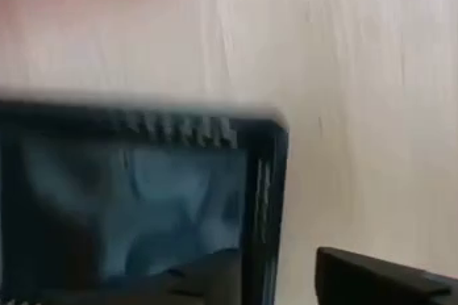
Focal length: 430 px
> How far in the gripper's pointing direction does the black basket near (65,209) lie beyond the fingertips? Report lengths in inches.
3.2 in or so.
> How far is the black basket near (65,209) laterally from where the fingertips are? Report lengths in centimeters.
Roughly 8.8 cm to the left for the black basket near (65,209).
